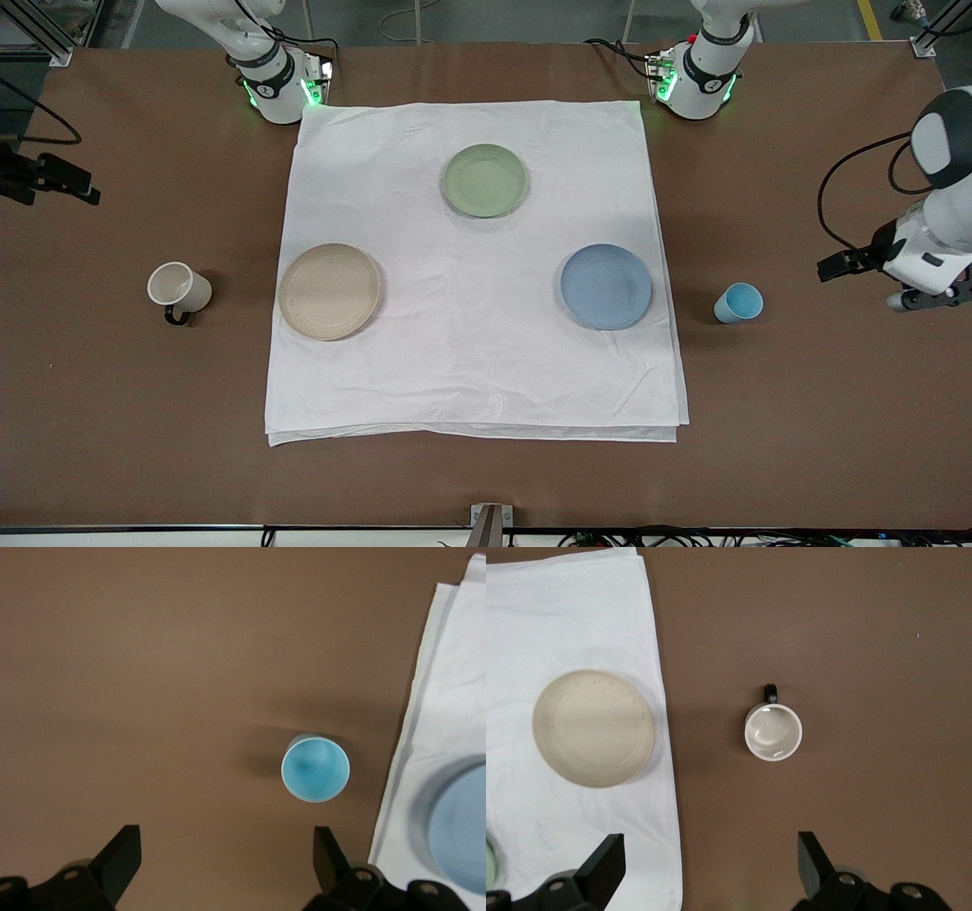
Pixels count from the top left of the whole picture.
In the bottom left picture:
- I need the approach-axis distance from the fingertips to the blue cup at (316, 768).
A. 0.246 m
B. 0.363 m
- A
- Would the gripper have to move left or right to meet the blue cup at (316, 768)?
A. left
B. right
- B
